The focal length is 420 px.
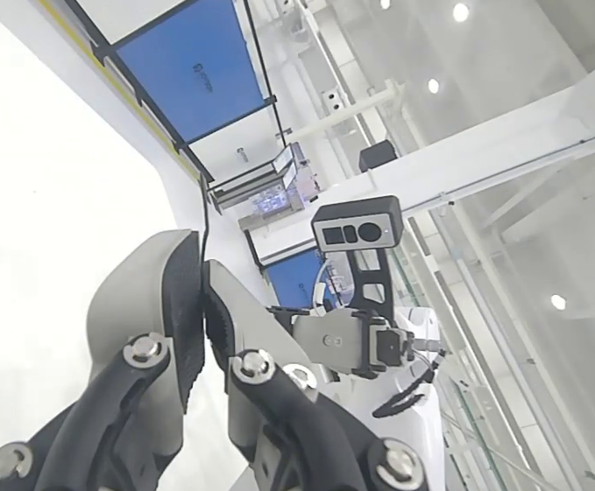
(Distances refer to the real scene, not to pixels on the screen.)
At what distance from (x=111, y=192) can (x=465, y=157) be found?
10.125ft

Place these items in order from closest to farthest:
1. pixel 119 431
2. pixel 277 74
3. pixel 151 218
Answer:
pixel 119 431 → pixel 151 218 → pixel 277 74

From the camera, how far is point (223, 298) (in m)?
0.109

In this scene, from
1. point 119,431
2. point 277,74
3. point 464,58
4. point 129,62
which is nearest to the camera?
point 119,431

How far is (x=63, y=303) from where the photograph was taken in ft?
1.045

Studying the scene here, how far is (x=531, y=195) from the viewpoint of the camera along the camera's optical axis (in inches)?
167.83

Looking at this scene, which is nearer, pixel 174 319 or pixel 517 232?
pixel 174 319

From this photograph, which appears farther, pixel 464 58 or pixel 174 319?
pixel 464 58

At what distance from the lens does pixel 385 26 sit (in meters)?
4.825

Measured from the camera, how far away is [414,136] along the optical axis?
184.39 inches

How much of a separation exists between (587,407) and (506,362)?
2.489ft

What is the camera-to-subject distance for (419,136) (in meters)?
4.739

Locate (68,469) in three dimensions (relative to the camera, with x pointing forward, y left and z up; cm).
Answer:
(5.6, 3.7, -3.7)

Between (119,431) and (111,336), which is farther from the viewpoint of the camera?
(111,336)

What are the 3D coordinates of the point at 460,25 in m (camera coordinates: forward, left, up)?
(4.064, -1.402, 1.971)

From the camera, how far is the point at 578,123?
310.6 centimetres

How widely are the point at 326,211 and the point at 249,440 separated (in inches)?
10.73

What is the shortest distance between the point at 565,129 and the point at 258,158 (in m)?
2.106

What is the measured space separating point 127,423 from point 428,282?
17.232 feet

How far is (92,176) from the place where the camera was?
0.469m

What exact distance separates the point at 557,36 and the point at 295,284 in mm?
2673

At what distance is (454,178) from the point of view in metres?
3.201

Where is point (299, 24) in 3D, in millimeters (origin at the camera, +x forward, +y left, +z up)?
(4610, 7, 2449)
